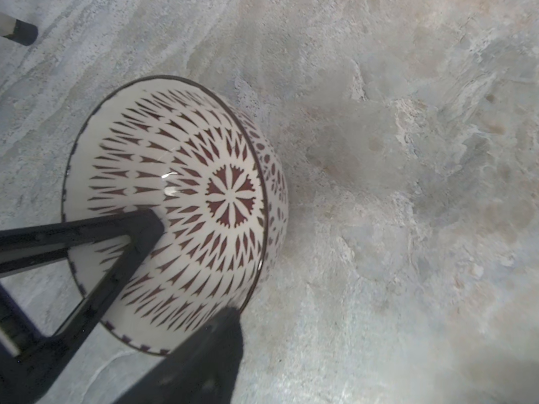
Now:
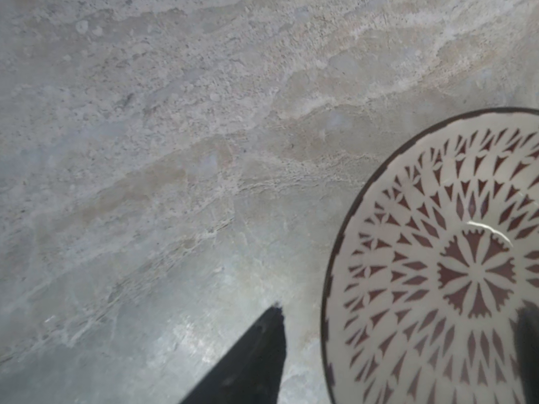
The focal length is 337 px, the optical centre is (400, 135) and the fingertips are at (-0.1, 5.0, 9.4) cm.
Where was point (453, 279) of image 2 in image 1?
[219, 207]
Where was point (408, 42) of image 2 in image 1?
[166, 70]
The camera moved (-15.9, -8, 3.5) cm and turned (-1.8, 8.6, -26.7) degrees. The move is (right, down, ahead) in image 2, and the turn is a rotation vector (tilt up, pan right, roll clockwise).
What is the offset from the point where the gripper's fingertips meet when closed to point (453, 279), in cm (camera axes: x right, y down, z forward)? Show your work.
In image 1: (219, 207)
Lens distortion: small
Corrected for the turn = (219, 207) rotated by (1.8, -8.6, 26.7) degrees = (137, 93)
Disparity in x = 137 - 453 = -316 px
Pixels from centre = 137 - 400 = -263 px
Depth = (focal length * move right - pixels from centre * move ahead) / disparity = (337 * (-15.9) - (-263) * 3.5) / (-316) = (-5358.3 - (-920.5)) / (-316) = -4437.8 / (-316) = 14.0 cm
Right of the camera ~ 2.2 cm
Down from the camera ~ 5.7 cm
Offset = (right, down, depth) - fingertips = (2.2, 5.7, 14.0) - (-0.1, 5.0, 9.4) = (2.3, 0.7, 4.6) cm
Would closing now pinch that exact spot? no
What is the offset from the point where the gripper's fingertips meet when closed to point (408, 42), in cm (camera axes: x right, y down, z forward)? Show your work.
In image 1: (166, 70)
Lens distortion: small
Corrected for the turn = (166, 70) rotated by (1.8, -8.6, 26.7) degrees = (147, -73)
Disparity in x = 147 - 408 = -261 px
Pixels from centre = 147 - 400 = -253 px
Depth = (focal length * move right - pixels from centre * move ahead) / disparity = (337 * (-15.9) - (-253) * 3.5) / (-261) = (-5358.3 - (-885.5)) / (-261) = -4472.8 / (-261) = 17.1 cm
Right of the camera ~ 0.4 cm
Down from the camera ~ -4.4 cm
Offset = (right, down, depth) - fingertips = (0.4, -4.4, 17.1) - (-0.1, 5.0, 9.4) = (0.5, -9.4, 7.7) cm
Would closing now pinch that exact spot? no
